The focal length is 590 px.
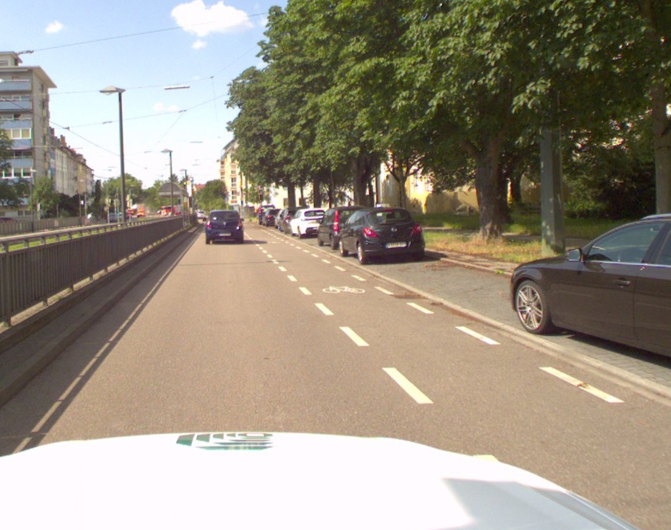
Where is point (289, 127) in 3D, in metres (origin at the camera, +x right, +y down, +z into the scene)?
(-2.86, -7.80, 33.69)

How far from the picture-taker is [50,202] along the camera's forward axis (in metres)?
66.0

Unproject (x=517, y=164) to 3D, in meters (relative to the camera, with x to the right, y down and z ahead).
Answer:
(7.68, -4.49, 28.06)

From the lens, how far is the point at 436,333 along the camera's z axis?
769cm

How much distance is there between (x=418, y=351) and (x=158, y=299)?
495cm

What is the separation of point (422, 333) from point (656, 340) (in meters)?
2.34

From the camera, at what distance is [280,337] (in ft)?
23.3

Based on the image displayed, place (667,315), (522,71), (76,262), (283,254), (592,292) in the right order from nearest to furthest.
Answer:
(667,315) < (592,292) < (76,262) < (522,71) < (283,254)

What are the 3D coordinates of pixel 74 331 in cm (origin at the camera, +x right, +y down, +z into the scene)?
(-313, 80, 666)

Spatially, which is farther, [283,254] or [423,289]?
[283,254]

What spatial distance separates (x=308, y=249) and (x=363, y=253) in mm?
6544

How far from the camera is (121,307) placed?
8868mm

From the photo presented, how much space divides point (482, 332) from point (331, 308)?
2.36m

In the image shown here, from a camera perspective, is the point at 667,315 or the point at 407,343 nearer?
the point at 667,315

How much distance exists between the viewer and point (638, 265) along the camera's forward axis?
620cm

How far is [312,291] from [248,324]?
3.41m

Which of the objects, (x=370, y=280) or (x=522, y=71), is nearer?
(x=522, y=71)

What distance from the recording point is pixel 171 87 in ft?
93.7

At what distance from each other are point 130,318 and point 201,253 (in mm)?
12054

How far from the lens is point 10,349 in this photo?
219 inches

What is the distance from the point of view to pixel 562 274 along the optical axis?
7169 millimetres

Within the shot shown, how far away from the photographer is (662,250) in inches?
234

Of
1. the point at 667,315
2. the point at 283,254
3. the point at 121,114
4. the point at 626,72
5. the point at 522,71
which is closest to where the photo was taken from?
the point at 667,315
